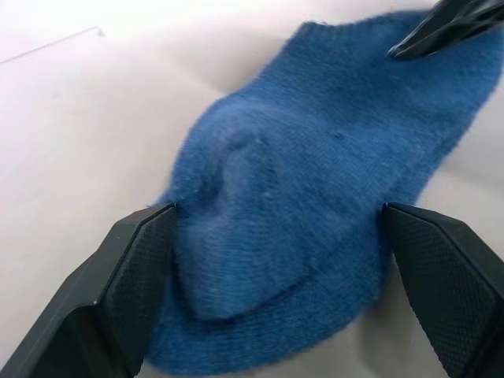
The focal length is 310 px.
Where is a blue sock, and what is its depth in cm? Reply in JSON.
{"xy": [287, 169], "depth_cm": 9.1}
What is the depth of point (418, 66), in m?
0.121
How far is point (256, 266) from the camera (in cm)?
7.9
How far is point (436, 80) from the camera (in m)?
0.116
